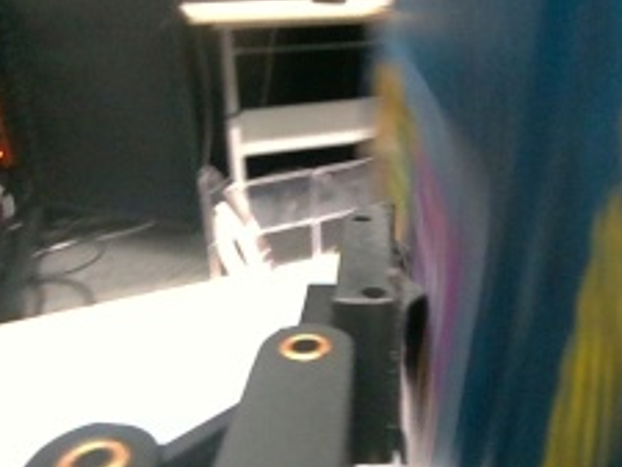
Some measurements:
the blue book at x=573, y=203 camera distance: 55 millimetres
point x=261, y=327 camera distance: 479 millimetres
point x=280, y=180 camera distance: 421 millimetres
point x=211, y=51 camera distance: 1885 millimetres
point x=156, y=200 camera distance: 1857 millimetres
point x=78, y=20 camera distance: 1670 millimetres
